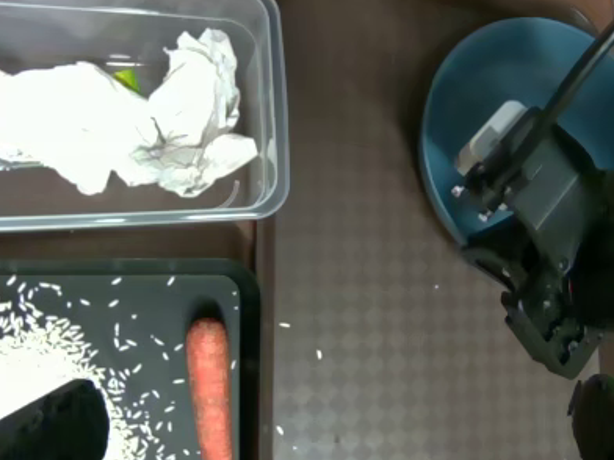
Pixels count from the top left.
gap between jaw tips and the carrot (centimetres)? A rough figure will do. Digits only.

24

